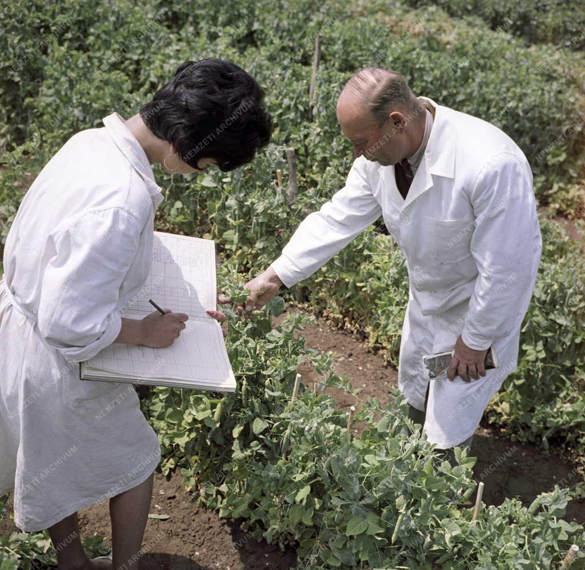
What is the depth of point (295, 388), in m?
2.78
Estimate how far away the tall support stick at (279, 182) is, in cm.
444.1
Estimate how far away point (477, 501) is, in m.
2.44
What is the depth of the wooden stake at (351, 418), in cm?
273.0
